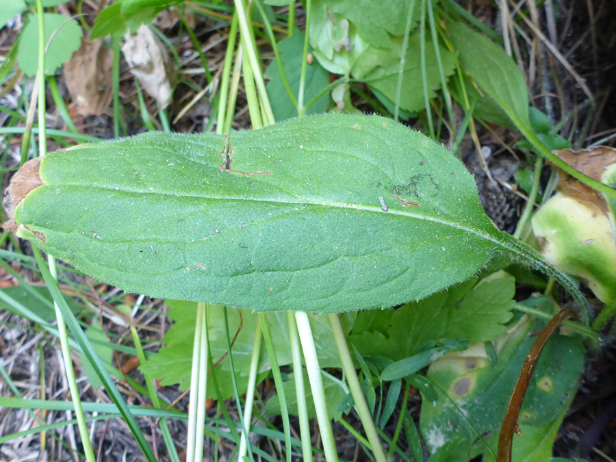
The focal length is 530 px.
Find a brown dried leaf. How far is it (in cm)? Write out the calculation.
Location: (90, 77)
Edge pixels: (88, 37), (89, 115)
Size in the image = √((89 - 88)² + (115 - 37)²) = 78 px
Physical size ≈ 2.3 cm
Depth = focal length · physical size / size in the image = 530 · 2.3 / 78 = 15.6 cm
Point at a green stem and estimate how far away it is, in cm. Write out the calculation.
Location: (226, 77)
Edge pixels: (219, 133), (235, 11)
Size in the image = √((235 - 219)² + (133 - 11)²) = 123 px
Physical size ≈ 3.2 cm
Depth = focal length · physical size / size in the image = 530 · 3.2 / 123 = 13.8 cm
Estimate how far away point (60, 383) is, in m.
0.151
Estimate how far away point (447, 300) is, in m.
0.122
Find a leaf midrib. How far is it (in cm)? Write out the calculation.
Location: (313, 204)
Edge pixels: (46, 183), (502, 245)
Size in the image = √((502 - 46)² + (245 - 183)²) = 460 px
Physical size ≈ 8.9 cm
Depth = focal length · physical size / size in the image = 530 · 8.9 / 460 = 10.3 cm
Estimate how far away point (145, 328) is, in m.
0.148
